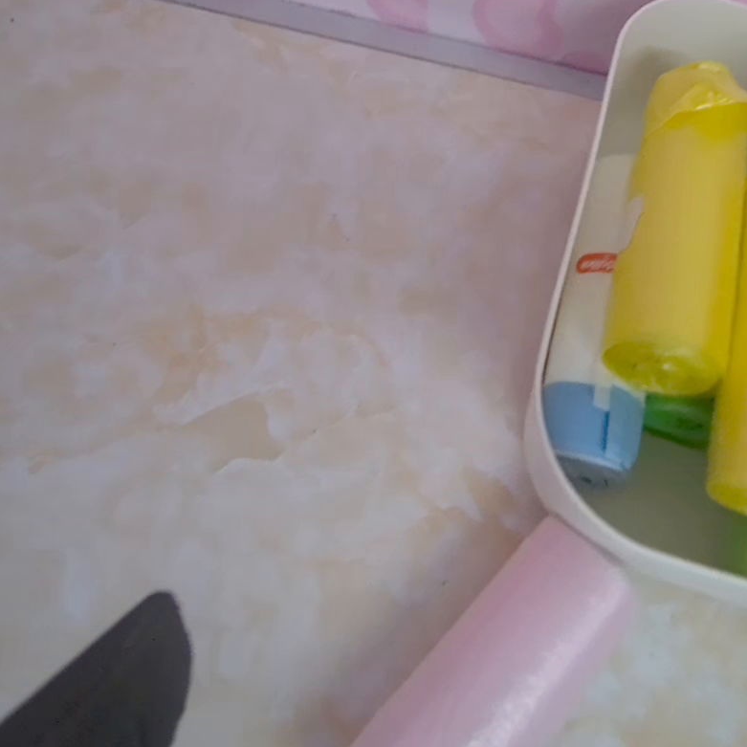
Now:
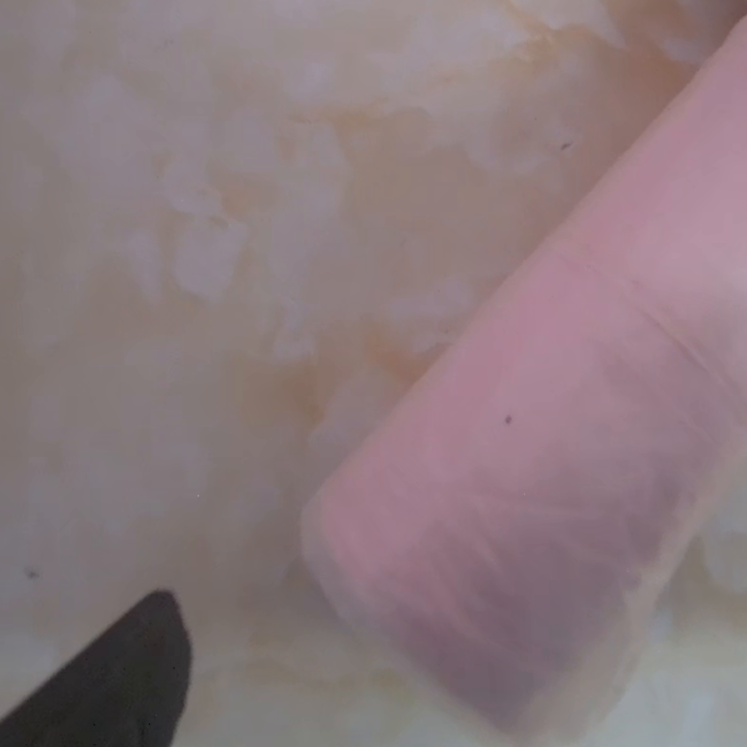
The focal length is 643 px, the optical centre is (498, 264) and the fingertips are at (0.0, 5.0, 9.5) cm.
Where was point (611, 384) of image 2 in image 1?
out of view
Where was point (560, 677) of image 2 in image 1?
out of view
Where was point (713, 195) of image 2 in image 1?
[490, 657]
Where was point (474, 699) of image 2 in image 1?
out of view
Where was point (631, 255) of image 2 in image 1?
[450, 691]
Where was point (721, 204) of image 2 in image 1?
[494, 663]
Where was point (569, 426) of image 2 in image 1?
out of view
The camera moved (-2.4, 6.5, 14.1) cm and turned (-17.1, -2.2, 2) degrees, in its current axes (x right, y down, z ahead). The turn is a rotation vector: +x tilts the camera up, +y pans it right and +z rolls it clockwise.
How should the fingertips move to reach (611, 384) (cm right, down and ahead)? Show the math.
Match in image 1: out of view, so can't triangulate
Depth ≈ 9.4 cm
Right of the camera ≈ 1.7 cm
Down from the camera ≈ 1.6 cm
From the fingertips = (right, down, depth) - fingertips = (1.7, 1.6, 9.4) - (0.0, 5.0, 9.5) = (1.7, -3.4, -0.1) cm
Between the fingers? no
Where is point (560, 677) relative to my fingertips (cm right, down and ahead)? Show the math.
Match in image 1: out of view, so can't triangulate
Depth ≈ 9.0 cm
Right of the camera ≈ 0.9 cm
Down from the camera ≈ 5.4 cm
From the fingertips = (right, down, depth) - fingertips = (0.9, 5.4, 9.0) - (0.0, 5.0, 9.5) = (0.9, 0.4, -0.5) cm
Between the fingers? yes
